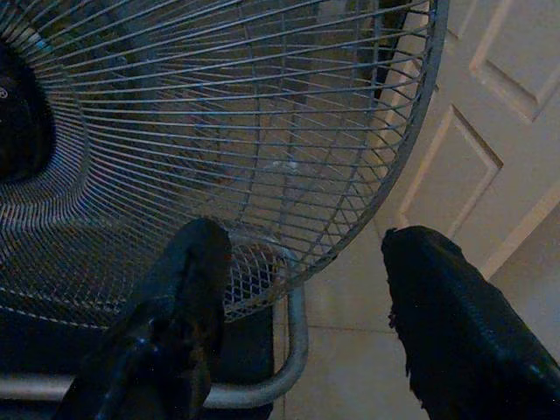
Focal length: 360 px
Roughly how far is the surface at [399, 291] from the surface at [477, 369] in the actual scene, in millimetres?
27 millimetres
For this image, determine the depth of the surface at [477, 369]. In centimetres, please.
6.3 centimetres
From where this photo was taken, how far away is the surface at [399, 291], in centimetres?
8.8 centimetres
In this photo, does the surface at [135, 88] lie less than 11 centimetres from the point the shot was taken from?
no
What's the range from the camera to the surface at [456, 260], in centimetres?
7.5 centimetres
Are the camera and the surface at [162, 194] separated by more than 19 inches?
no
